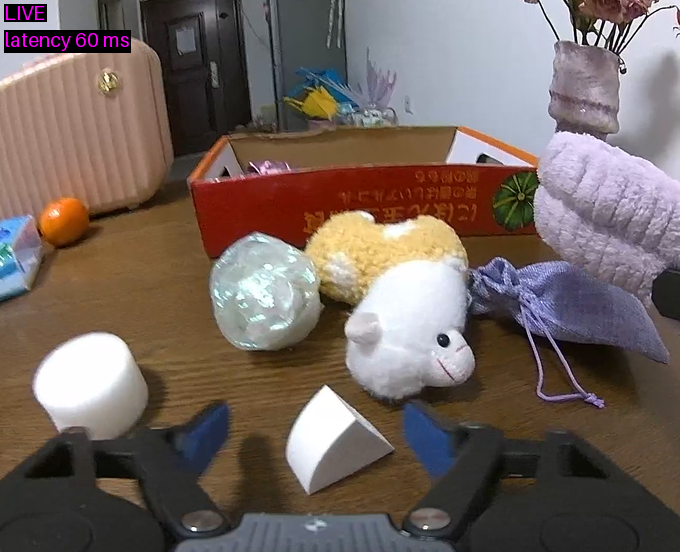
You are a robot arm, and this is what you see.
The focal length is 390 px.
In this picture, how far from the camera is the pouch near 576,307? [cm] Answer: 19.8
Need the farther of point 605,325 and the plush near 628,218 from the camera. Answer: point 605,325
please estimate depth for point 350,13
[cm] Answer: 242.4
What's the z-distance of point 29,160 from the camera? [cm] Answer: 37.9
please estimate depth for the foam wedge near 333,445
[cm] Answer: 13.4
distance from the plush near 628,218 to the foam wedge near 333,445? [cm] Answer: 14.2
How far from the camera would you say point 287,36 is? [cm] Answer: 255.6
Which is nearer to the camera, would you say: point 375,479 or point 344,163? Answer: point 375,479
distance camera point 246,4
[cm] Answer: 371.3
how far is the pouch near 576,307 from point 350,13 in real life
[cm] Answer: 297.2
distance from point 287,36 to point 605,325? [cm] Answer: 305.8
